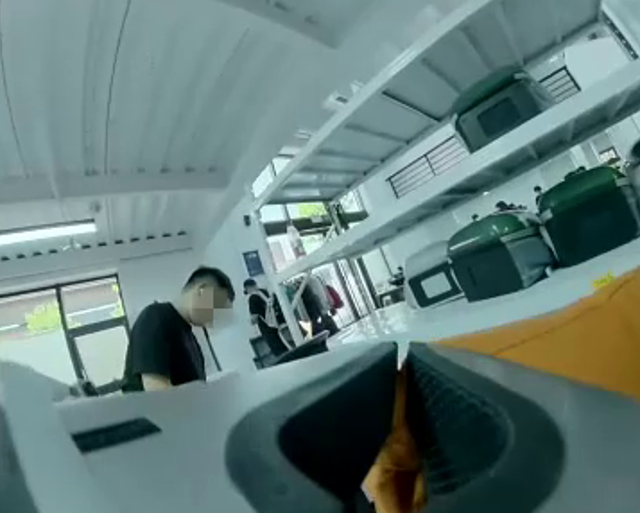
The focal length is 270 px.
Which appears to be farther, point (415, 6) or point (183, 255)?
point (183, 255)

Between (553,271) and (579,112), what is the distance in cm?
49.1

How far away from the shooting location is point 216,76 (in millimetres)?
1758

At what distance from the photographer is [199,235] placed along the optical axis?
4605 mm

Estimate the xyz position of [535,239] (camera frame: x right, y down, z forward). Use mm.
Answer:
(646, -35, 654)

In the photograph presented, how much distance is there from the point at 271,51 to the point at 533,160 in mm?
1840

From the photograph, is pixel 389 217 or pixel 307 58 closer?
pixel 389 217

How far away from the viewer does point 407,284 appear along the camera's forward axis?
3.770 feet

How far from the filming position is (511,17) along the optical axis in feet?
1.703

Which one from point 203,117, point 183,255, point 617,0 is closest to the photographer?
point 617,0

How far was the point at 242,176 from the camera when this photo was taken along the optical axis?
9.778 feet

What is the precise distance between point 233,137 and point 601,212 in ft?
9.400

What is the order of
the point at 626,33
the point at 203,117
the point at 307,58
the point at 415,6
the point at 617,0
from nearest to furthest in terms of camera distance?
1. the point at 617,0
2. the point at 626,33
3. the point at 415,6
4. the point at 307,58
5. the point at 203,117

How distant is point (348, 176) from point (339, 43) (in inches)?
36.77

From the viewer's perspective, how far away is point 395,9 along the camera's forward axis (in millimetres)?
1199

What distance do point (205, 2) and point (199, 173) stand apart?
212.3 centimetres

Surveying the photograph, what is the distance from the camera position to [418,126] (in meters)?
1.209

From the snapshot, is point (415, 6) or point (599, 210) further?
point (415, 6)

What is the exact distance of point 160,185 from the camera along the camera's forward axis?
2750mm

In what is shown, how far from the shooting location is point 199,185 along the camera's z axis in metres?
3.006

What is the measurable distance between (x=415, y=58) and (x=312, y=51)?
1168 millimetres

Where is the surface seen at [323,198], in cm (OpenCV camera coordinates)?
(1.6, -40.4, 190.1)

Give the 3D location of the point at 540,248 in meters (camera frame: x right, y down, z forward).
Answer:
(0.657, -0.006, 0.643)
